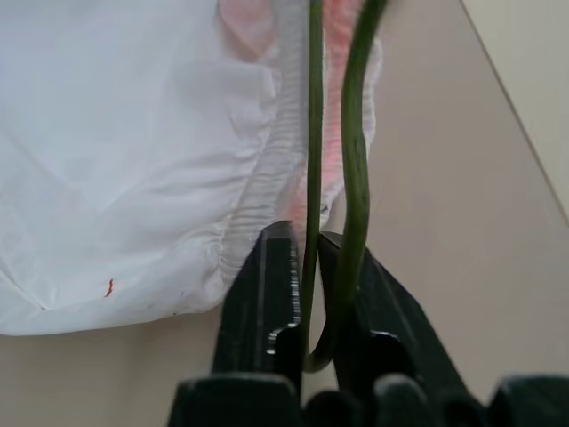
Report the depth value at the point at column 405, row 295. Tell me briefly.
Looks like 67 millimeters.
Estimate the distance that separates the point at column 265, row 179 and the point at column 244, row 185. Tell me briefly.
Close to 13 millimeters.
How far is the point at column 339, row 267 located from the point at column 405, row 295? Tell me briefly.
Roughly 14 millimeters in a straight line.
Would the point at column 345, row 265 be more than 100 millimeters from the camera in this shot? (yes/no)
No
I'd like the distance from the camera to the point at column 19, row 301. Answer in a sentence.
It's roughly 125 millimeters from the lens.
Work out how far the point at column 265, row 179 is from the camera's viewpoint. Answer in a sentence.
It's about 105 millimeters away.
I'm trying to figure out if the point at column 339, row 267 or the point at column 244, row 185 is closer to the camera. Which? Answer in a sentence.
The point at column 339, row 267 is in front.
